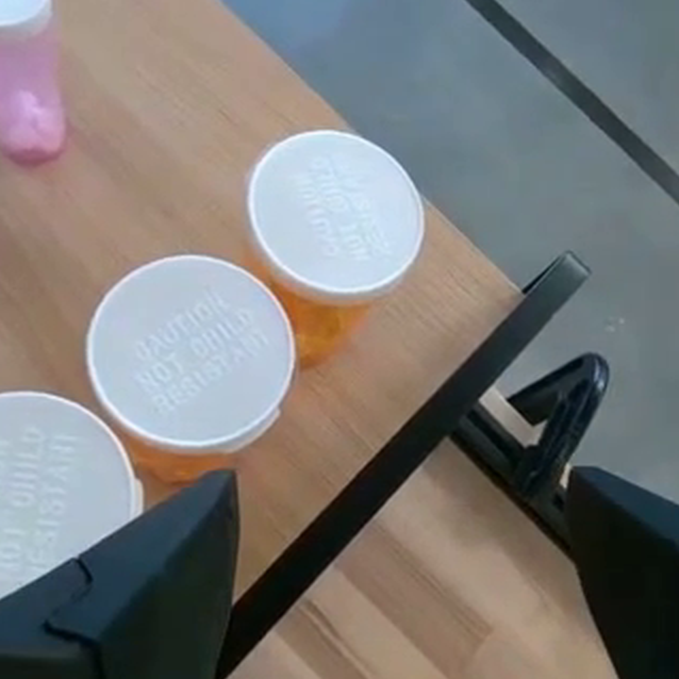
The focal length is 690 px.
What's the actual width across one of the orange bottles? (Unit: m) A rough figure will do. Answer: 0.04
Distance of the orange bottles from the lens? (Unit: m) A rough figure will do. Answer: 0.15
